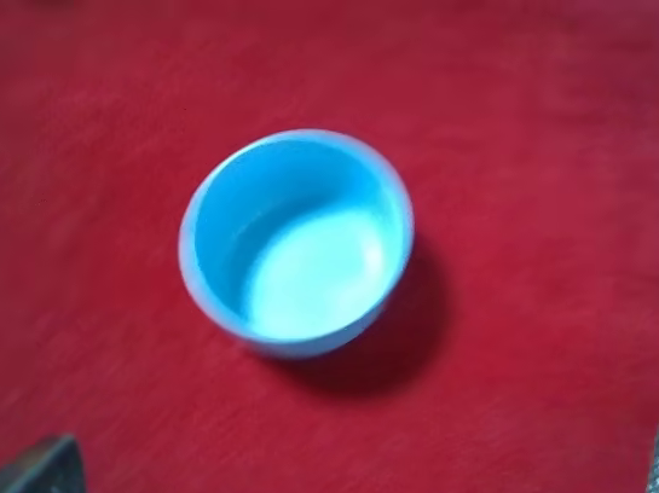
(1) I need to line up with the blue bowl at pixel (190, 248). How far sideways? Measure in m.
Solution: left: 0.081
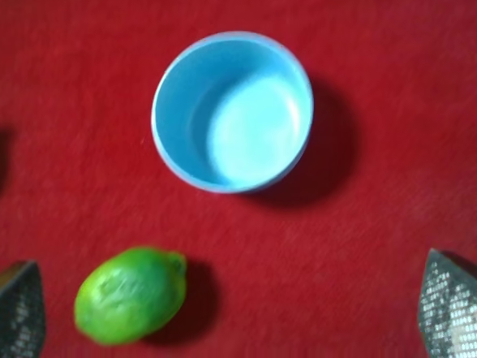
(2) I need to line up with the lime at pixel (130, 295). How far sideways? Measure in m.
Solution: left: 0.062
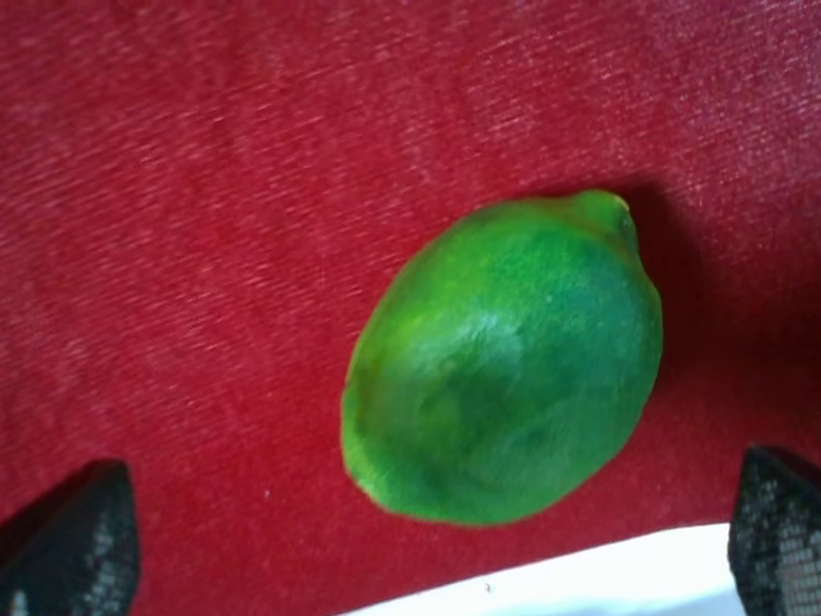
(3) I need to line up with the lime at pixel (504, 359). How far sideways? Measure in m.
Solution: right: 0.014
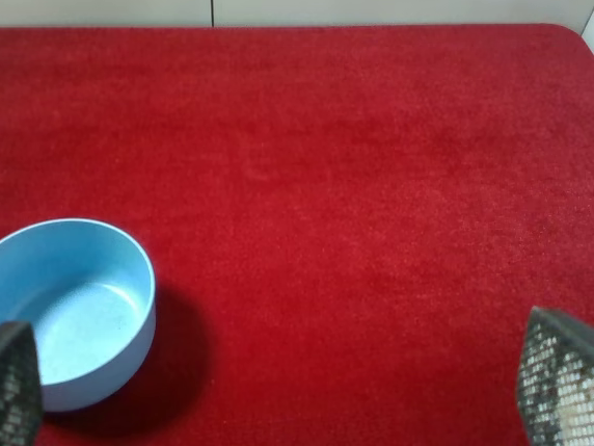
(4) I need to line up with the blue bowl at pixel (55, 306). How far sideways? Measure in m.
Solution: left: 0.141
